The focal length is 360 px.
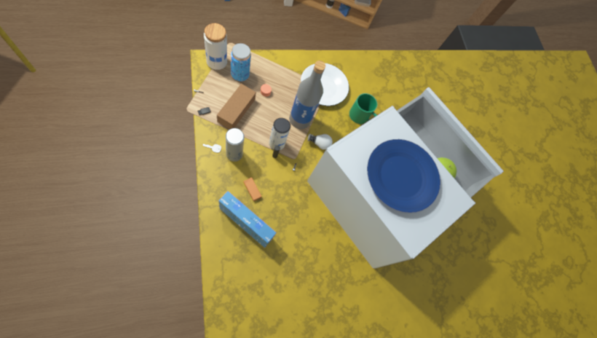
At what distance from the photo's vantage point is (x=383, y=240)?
0.935 meters

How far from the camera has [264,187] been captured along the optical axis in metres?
1.123

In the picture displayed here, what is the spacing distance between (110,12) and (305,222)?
80.14 inches

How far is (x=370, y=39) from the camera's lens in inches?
101.15

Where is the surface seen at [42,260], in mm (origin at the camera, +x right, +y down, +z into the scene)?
(-1221, 436, 1715)

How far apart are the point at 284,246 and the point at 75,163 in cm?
143.3

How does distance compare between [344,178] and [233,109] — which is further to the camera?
[233,109]

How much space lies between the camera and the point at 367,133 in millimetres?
962

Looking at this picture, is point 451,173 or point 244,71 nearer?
point 451,173

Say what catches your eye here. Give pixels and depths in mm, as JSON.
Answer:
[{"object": "box", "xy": [236, 107], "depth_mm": 1149}, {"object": "bottle", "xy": [308, 97], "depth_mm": 1040}, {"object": "jar", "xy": [215, 46], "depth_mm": 1122}, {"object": "can", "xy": [279, 132], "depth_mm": 1051}]

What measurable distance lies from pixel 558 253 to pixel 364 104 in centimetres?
84.6

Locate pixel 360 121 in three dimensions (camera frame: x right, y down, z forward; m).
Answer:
(0.218, -0.167, 1.249)

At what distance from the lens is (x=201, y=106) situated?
1180mm

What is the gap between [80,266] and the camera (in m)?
1.733

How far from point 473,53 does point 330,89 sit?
0.679 metres

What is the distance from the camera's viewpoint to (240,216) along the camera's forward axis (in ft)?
3.238

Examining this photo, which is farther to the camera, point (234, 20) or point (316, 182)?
point (234, 20)

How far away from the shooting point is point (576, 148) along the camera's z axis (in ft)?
4.621
